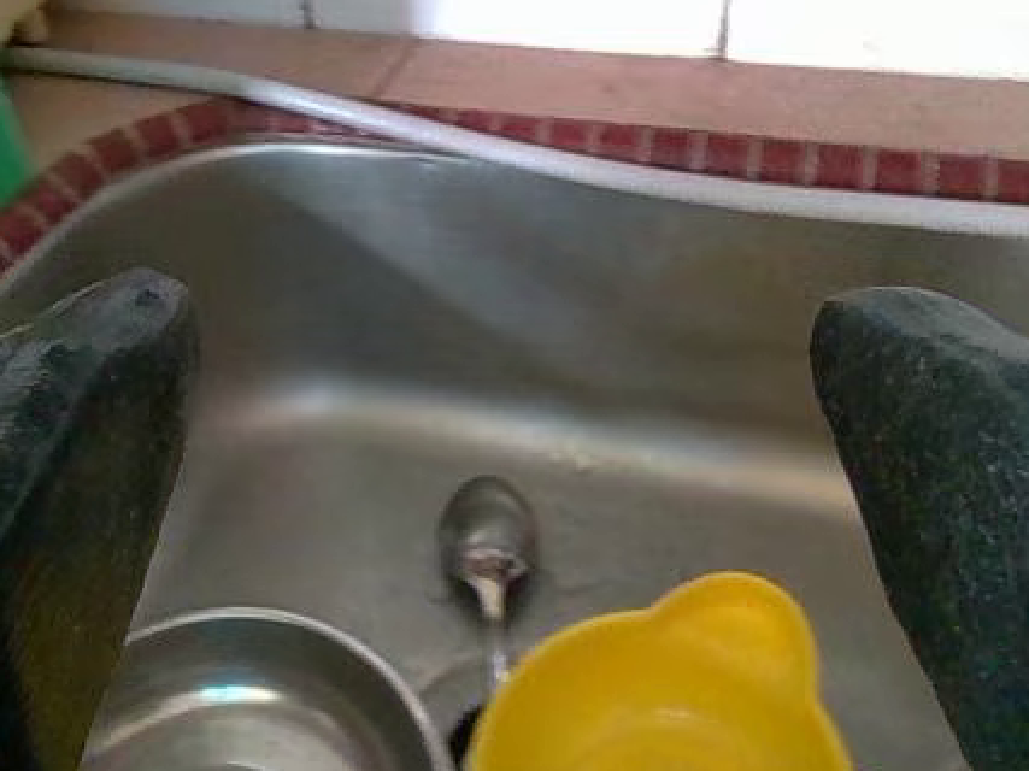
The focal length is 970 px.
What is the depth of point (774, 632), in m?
0.295
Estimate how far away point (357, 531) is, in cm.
40.4
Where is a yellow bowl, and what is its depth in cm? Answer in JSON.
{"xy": [668, 719], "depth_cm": 29.6}
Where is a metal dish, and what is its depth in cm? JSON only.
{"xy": [256, 724], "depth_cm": 34.6}
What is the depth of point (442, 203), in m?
0.379
